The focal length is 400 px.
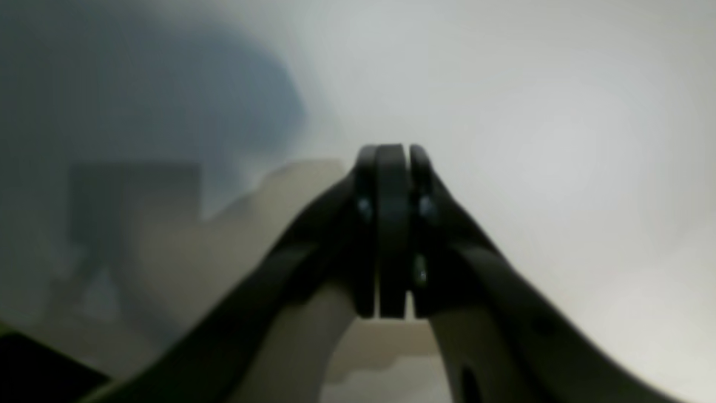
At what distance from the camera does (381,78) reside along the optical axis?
0.560ft

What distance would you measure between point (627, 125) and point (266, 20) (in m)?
0.157

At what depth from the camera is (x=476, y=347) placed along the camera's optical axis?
7.2 cm

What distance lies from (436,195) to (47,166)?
0.562ft

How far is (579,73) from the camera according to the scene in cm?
16.0

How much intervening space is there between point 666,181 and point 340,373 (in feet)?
0.523

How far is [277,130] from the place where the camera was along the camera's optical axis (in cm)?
17.6

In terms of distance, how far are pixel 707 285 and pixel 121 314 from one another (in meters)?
0.250

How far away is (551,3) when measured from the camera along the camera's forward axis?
16.1 centimetres

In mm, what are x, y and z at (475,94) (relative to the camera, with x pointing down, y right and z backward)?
(-45, 50, -166)

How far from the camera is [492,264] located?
0.074 m

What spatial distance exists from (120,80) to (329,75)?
0.087m

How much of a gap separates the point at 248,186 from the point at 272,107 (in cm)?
3.6

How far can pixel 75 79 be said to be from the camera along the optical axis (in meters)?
0.174

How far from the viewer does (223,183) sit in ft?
0.591

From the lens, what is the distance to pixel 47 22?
17.0cm

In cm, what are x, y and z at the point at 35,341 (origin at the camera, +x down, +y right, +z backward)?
(6.1, -14.1, -18.7)

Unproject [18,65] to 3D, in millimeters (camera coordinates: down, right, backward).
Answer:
(-56, -138, -172)
